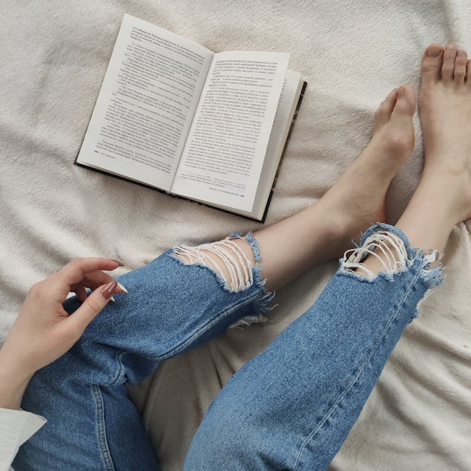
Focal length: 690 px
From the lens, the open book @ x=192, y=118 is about 0.930 m away.
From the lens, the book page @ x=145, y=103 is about 0.909 m away.
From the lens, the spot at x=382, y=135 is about 0.877 m away.
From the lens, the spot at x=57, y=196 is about 0.938 m away.
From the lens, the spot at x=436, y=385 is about 0.856 m away.
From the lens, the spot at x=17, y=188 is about 0.934 m away.
